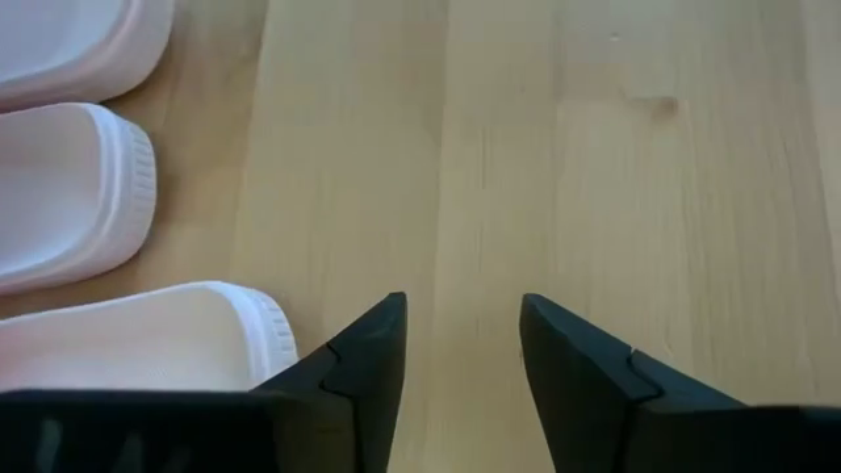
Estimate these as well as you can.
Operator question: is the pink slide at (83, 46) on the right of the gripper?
no
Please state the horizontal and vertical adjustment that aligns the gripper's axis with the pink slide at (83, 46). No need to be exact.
left 0.17 meters; up 0.07 meters
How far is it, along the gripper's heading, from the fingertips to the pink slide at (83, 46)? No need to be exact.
0.12 meters
